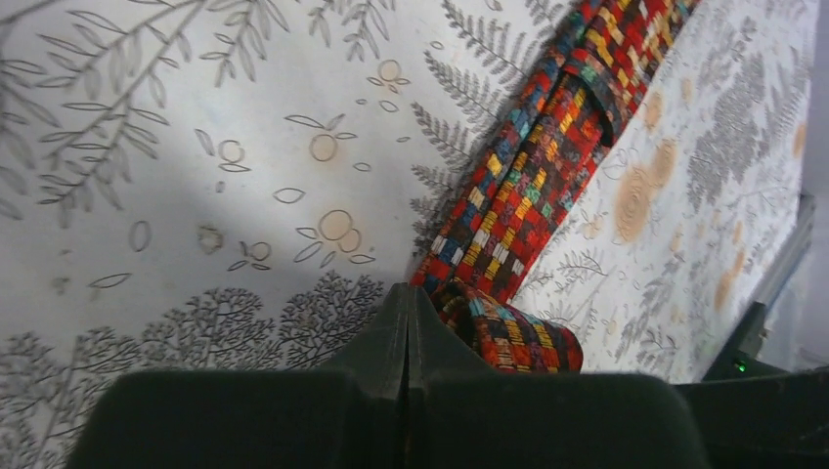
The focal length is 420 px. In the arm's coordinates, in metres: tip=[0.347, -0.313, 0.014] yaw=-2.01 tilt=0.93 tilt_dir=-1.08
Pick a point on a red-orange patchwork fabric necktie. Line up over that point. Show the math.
Red-orange patchwork fabric necktie: pixel (568, 117)
Spot straight below the gripper: (410, 291)
Error right in the picture ≈ 0.078 m
Error up in the picture ≈ 0.064 m
Picture right, in the arm's axes = (cos(yaw), sin(yaw)) = (cos(-2.01), sin(-2.01)) = (-0.425, -0.905)
Picture up, in the arm's axes = (-sin(yaw), cos(yaw)) = (0.905, -0.425)
Move = error right * picture right + error up * picture up = 0.078 * (-0.425, -0.905) + 0.064 * (0.905, -0.425) = (0.025, -0.098) m
New position = tip + move = (0.347, -0.313) + (0.025, -0.098) = (0.372, -0.411) m
Length of the move = sqrt(0.025^2 + (-0.098)^2) = 0.101 m
Already lined up (within 0.02 m)? 0.101 >= 0.02, so no
